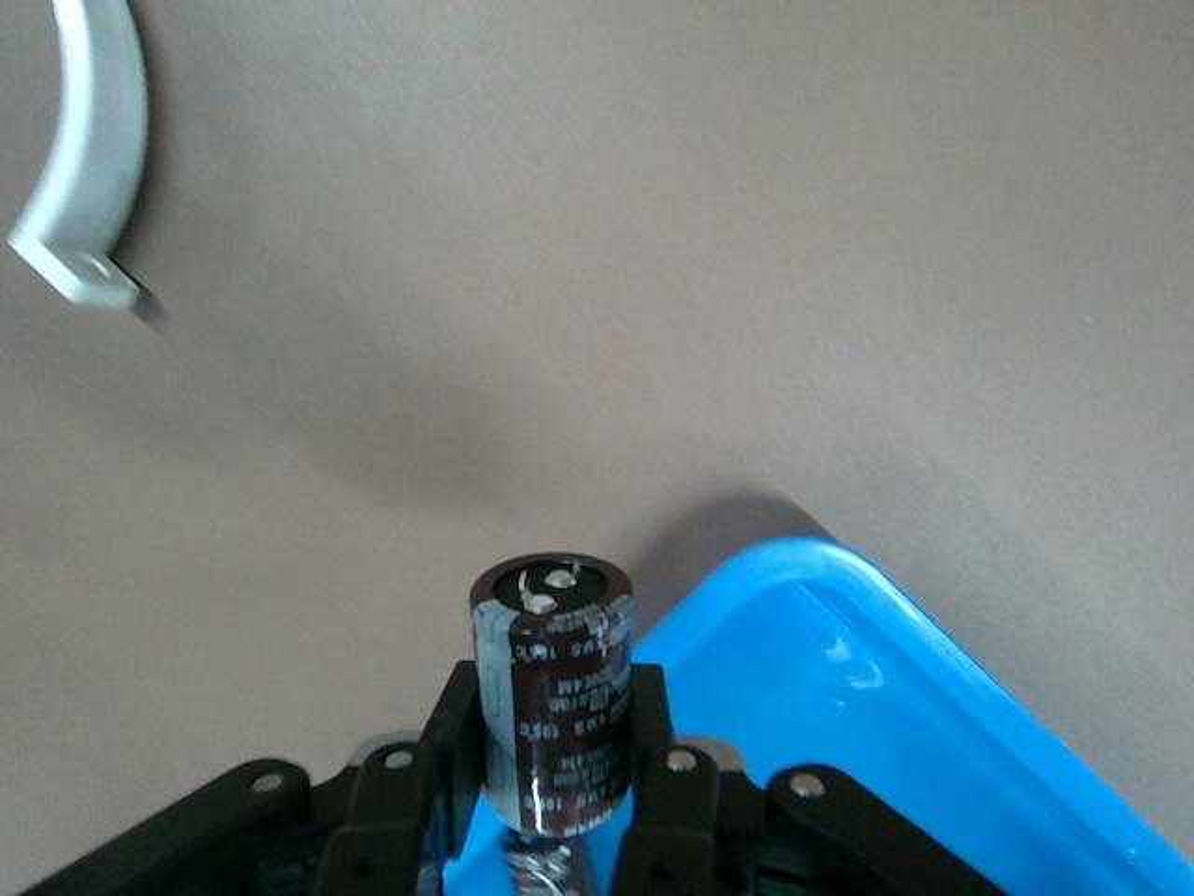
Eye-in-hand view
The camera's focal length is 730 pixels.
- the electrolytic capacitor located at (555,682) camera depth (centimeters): 13
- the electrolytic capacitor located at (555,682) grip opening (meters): 0.03
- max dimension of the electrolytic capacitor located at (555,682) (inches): 2
